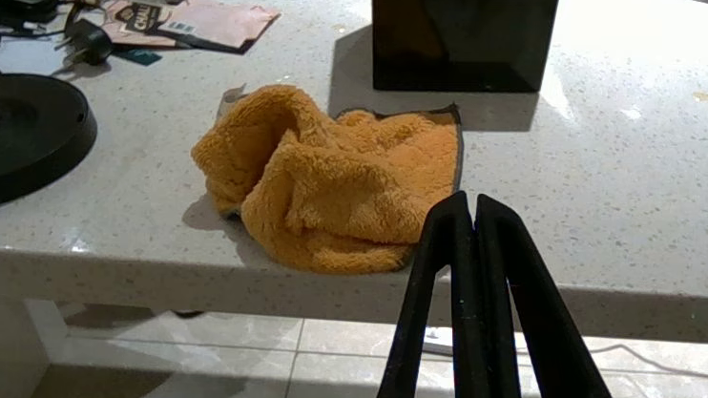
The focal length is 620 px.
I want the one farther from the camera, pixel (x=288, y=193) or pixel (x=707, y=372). pixel (x=707, y=372)
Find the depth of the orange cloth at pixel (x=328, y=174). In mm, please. 302 mm
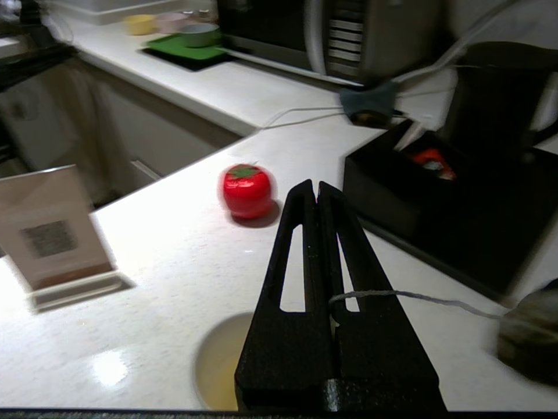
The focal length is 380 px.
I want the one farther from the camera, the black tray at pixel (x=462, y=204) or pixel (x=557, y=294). the black tray at pixel (x=462, y=204)
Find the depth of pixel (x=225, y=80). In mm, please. 956 mm
